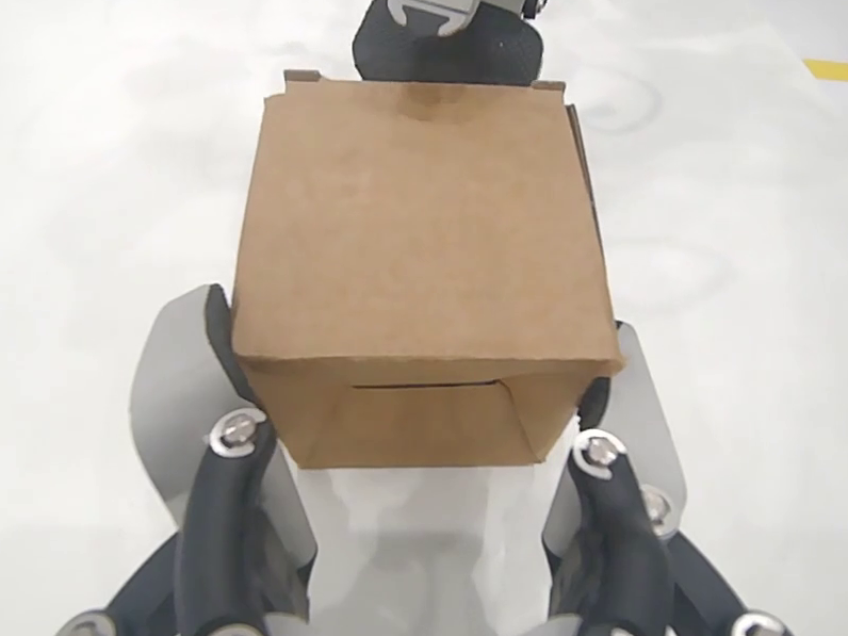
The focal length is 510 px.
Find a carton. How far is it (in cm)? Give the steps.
Pixel: (416, 237)
Edge pixels: (235, 271), (605, 271)
Apparent size = 605 − 235 = 370 px
Actual size ≈ 7.9 cm
Depth = focal length × actual size / apparent size = 510 × 7.9 / 370 = 10.9 cm
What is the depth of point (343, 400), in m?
0.115
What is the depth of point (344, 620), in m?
0.142
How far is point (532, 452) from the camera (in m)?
0.154
